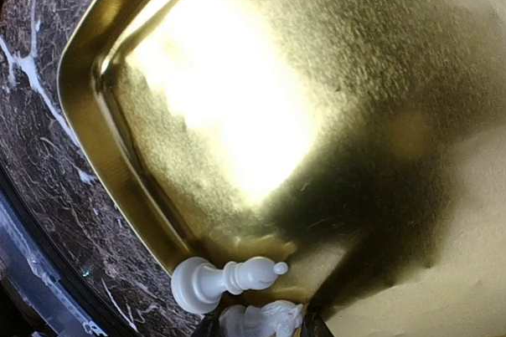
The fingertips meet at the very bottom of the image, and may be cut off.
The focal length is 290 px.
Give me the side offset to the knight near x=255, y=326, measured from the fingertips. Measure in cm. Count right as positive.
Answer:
-0.2
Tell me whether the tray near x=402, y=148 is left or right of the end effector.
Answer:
right
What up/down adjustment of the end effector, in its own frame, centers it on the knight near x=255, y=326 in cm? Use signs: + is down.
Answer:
-0.4
